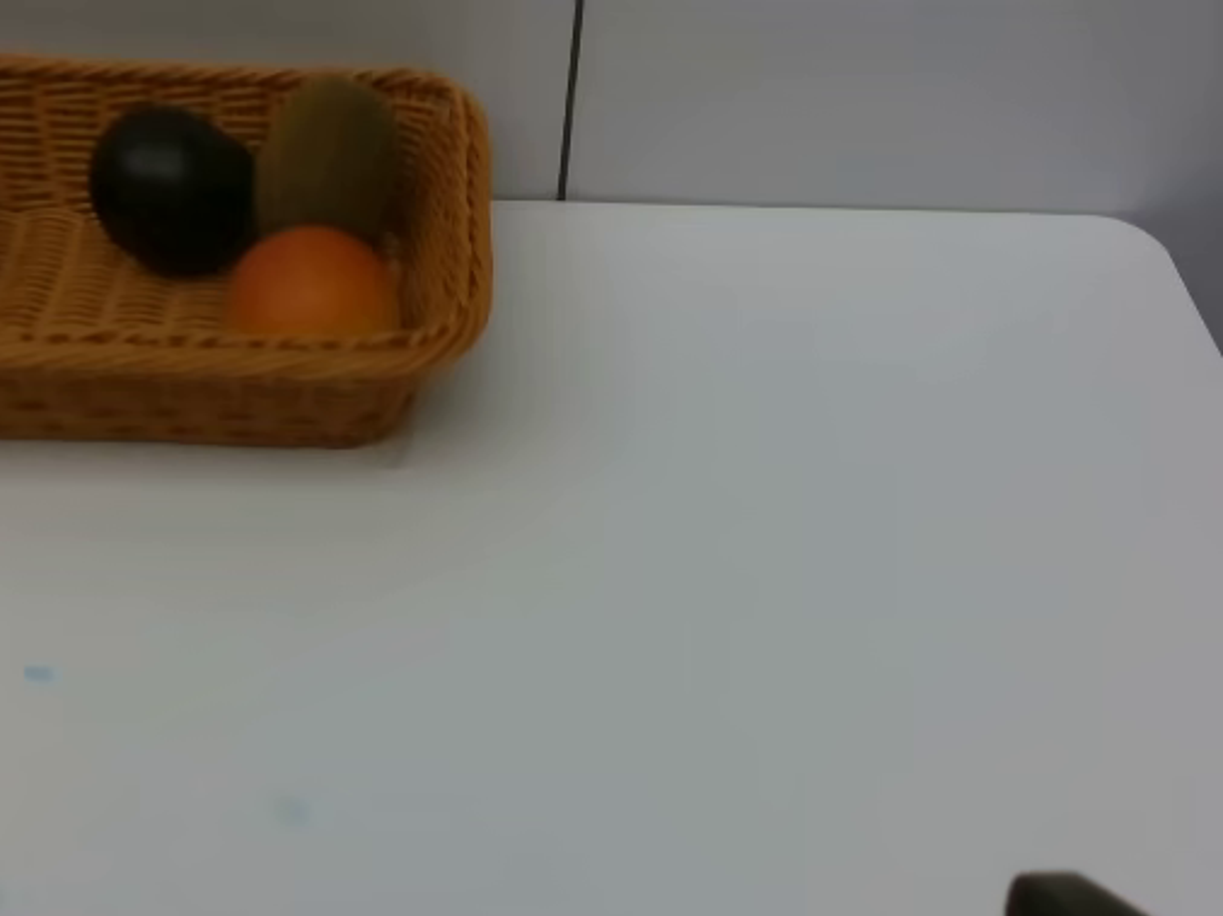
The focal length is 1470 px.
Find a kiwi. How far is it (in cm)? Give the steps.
Position in the image: (325, 153)
Edge pixels: (324, 226), (338, 74)
Apparent size = √((338 − 324)² + (226 − 74)²) = 153 px
Real size ≈ 6.6 cm
Depth = focal length × real size / apparent size = 1470 × 6.6 / 153 = 63.4 cm
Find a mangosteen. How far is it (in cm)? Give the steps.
Position in the image: (172, 187)
Edge pixels: (172, 107), (172, 276)
Apparent size = 276 − 107 = 169 px
Real size ≈ 6.8 cm
Depth = focal length × real size / apparent size = 1470 × 6.8 / 169 = 59.1 cm
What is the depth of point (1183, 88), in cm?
66.7
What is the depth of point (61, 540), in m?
0.527
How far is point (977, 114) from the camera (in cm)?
67.7
